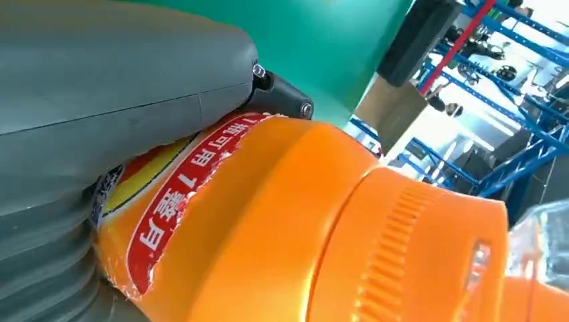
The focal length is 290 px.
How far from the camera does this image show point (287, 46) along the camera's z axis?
39.7 cm

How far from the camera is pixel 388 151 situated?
0.95 meters
